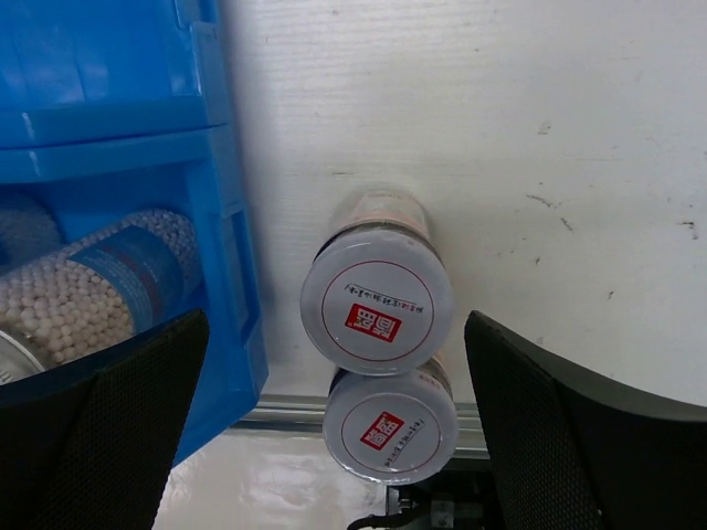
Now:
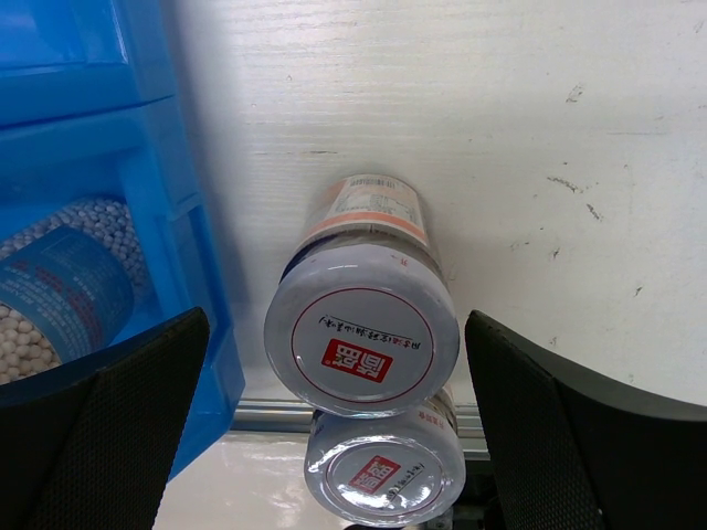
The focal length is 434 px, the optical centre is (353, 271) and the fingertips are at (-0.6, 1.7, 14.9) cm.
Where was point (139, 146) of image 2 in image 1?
[205, 157]
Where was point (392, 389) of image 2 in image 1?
[400, 348]
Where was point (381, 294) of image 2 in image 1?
[393, 266]
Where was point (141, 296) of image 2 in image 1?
[188, 287]
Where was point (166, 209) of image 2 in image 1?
[220, 207]
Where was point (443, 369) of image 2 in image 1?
[441, 331]
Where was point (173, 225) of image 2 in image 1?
[224, 222]
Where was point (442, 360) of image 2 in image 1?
[440, 323]
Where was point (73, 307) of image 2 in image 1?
[143, 284]
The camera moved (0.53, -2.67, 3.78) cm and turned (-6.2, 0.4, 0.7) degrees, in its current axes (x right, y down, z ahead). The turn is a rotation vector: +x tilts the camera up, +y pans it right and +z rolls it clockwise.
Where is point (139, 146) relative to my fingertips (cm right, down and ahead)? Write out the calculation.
In image 1: (205, 157)
Lens distortion: small
Corrected for the turn = (205, 157) rotated by (6.2, -0.4, -0.7) degrees = (195, 107)
Disparity in x = 195 - 139 = 56 px
Pixels from centre = 195 - 353 = -158 px
Depth = (focal length * move right - pixels from centre * move ahead) / disparity = (434 * 0.53 - (-158) * 3.78) / 56 = (230.02 - (-597.24)) / 56 = 827.26 / 56 = 14.8 cm
Right of the camera = (x - centre x) * depth / focal length = (139 - 353) * 14.8 / 434 = -7.3 cm
Down from the camera = (y - centre y) * depth / focal length = (146 - 271) * 14.8 / 434 = -4.3 cm
Offset = (right, down, depth) - fingertips = (-7.3, -4.3, 14.8) - (-0.6, 1.7, 14.9) = (-6.7, -6.0, -0.1) cm
Is that point where the fingertips would close? no
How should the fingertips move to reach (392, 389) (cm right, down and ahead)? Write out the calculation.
In image 1: (400, 348)
Lens distortion: small
Corrected for the turn = (400, 348) rotated by (6.2, -0.4, -0.7) degrees = (397, 300)
Disparity in y = 300 - 389 = -89 px
Pixels from centre = 300 - 271 = 29 px
Depth = (focal length * move down - pixels from centre * move ahead) / disparity = (434 * (-2.67) - 29 * 3.78) / (-89) = (-1158.78 - 109.62) / (-89) = -1268.4 / (-89) = 14.3 cm
Right of the camera = (x - centre x) * depth / focal length = (392 - 353) * 14.3 / 434 = 1.3 cm
Down from the camera = (y - centre y) * depth / focal length = (389 - 271) * 14.3 / 434 = 3.9 cm
Offset = (right, down, depth) - fingertips = (1.3, 3.9, 14.3) - (-0.6, 1.7, 14.9) = (1.9, 2.2, -0.6) cm
Is that point where the fingertips would close? yes
